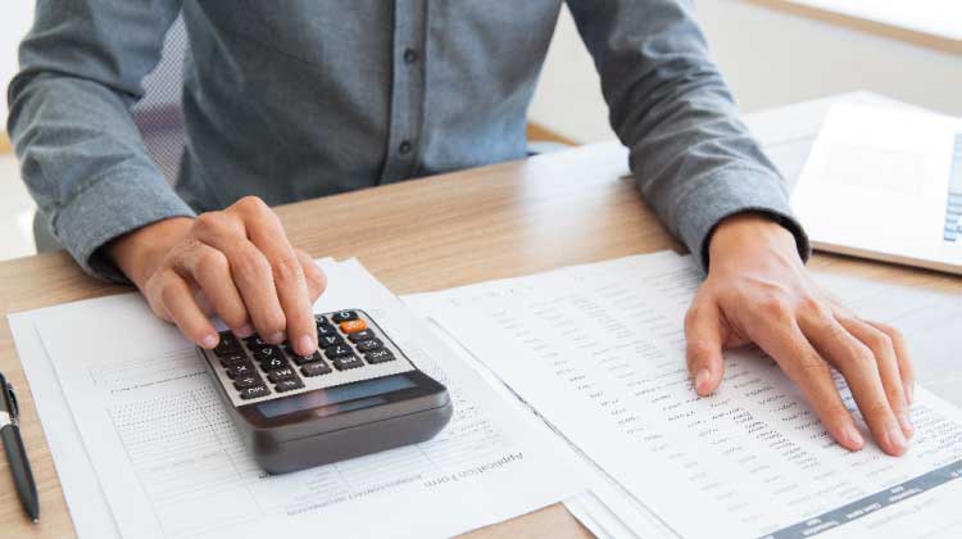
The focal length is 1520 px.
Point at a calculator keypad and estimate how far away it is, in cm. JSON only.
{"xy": [305, 372], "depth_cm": 80.4}
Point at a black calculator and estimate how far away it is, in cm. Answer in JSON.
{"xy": [326, 394], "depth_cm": 78.0}
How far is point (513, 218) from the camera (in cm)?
107.9
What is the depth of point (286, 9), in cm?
116.9
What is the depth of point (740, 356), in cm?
89.7
